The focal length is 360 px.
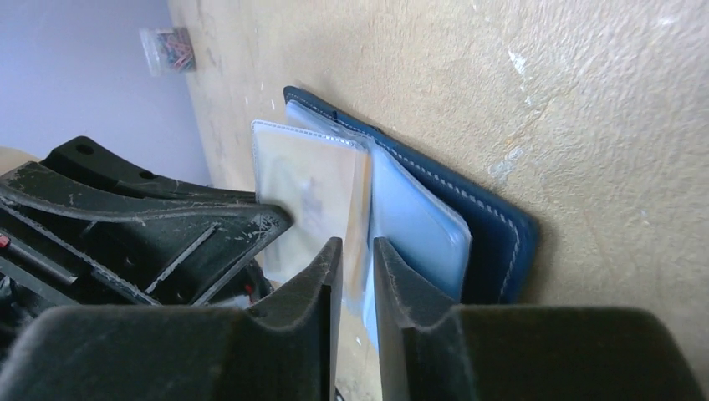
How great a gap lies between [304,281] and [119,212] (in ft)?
0.39

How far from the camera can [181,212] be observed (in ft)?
0.56

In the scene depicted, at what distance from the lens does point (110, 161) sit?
18.9 centimetres

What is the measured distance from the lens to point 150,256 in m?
0.18

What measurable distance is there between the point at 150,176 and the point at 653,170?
0.688 feet

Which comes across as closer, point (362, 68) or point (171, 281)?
point (362, 68)

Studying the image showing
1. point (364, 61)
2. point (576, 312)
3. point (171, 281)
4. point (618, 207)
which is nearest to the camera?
point (576, 312)

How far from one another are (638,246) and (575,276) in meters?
0.02

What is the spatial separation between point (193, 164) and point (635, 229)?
0.77m

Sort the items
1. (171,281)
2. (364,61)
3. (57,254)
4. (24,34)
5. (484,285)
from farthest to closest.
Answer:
(24,34) → (171,281) → (57,254) → (364,61) → (484,285)

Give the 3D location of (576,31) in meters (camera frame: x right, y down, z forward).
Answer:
(0.042, -0.034, 0.070)

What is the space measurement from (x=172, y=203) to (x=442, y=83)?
0.14m

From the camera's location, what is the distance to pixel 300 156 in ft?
0.54

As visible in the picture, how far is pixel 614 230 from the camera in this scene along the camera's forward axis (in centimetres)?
7.4

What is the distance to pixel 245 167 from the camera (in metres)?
0.38

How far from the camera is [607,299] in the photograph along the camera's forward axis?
7.9 centimetres

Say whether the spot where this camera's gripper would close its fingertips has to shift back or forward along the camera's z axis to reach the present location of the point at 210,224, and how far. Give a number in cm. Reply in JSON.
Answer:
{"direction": "forward", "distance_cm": 2.5}

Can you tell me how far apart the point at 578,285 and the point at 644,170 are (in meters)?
0.03

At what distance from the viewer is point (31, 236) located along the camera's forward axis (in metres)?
0.16

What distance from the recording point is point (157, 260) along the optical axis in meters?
0.18

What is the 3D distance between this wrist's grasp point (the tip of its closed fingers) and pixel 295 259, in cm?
5.4

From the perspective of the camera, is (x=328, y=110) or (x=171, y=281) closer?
(x=328, y=110)

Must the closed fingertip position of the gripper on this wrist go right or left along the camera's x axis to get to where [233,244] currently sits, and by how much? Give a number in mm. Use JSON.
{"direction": "left", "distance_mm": 62}

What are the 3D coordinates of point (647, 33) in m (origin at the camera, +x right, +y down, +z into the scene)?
(0.048, -0.029, 0.061)

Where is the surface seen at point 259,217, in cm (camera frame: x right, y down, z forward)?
(-4.9, 0.5, 17.4)

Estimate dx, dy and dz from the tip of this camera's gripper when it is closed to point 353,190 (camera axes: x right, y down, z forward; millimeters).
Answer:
(-2, -22, 2)

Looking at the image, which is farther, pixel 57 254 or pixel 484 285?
pixel 57 254
